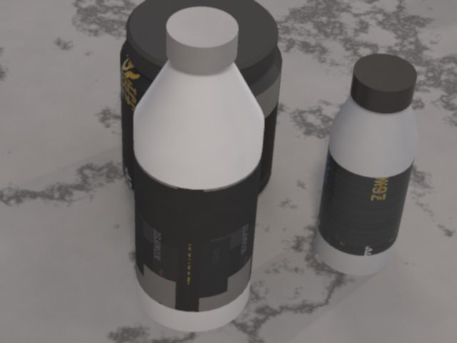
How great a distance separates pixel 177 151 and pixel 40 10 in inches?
12.46

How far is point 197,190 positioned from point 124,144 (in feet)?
0.43

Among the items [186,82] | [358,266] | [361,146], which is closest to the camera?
[186,82]

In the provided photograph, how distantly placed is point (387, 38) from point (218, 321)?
0.928 feet

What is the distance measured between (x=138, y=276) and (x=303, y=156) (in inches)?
5.89

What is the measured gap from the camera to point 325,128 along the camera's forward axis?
2.154ft

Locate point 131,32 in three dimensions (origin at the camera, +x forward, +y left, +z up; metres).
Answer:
(0.547, 0.049, 0.071)

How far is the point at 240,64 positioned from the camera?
20.93 inches

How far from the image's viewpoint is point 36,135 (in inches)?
25.14

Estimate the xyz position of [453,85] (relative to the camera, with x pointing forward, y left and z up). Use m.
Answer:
(0.695, -0.145, 0.056)

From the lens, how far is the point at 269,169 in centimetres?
60.2

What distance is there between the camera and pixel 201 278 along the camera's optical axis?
50.7cm

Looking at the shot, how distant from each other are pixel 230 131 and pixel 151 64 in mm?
92

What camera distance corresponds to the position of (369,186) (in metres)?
0.52

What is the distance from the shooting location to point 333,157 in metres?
0.53

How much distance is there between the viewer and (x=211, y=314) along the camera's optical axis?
0.53 m

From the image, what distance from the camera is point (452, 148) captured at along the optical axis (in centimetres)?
64.8

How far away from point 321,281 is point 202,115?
149 millimetres

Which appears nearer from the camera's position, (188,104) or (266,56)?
(188,104)

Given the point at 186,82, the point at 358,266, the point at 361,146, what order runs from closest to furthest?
the point at 186,82, the point at 361,146, the point at 358,266

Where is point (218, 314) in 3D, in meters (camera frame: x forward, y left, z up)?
(0.528, 0.005, -0.070)
